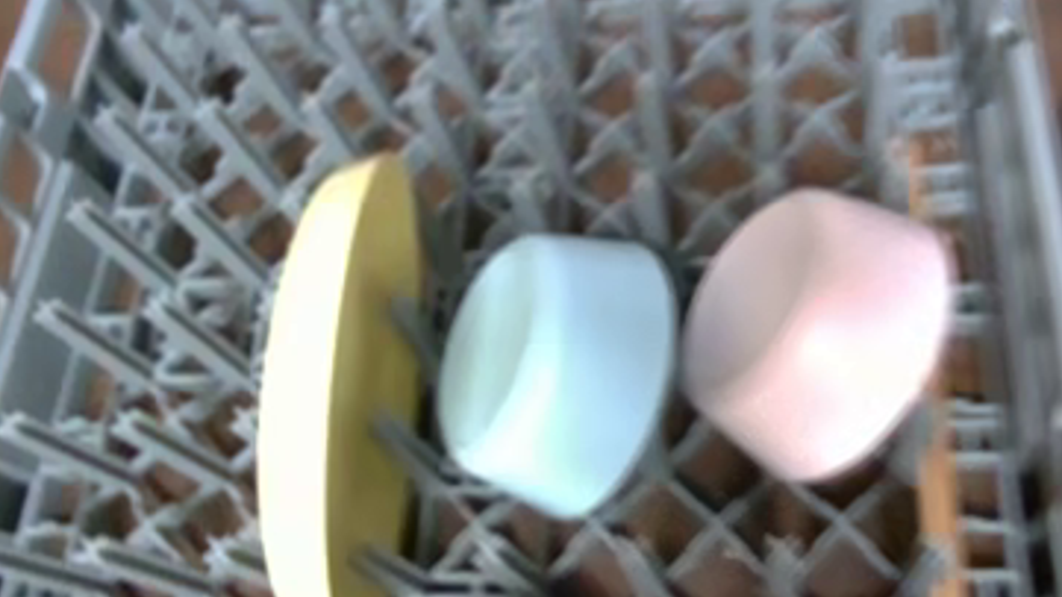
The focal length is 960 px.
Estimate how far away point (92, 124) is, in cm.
51.7
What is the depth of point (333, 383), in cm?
27.6
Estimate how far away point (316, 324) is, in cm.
27.6
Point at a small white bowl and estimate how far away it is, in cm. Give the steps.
Location: (563, 330)
Endpoints: (498, 486), (620, 241)
Size in pixels = √((620 − 498)² + (486 − 241)²) = 274 px
Real size ≈ 10.6 cm
Depth = focal length × real size ÷ size in pixels = 960 × 10.6 ÷ 274 = 37.1 cm
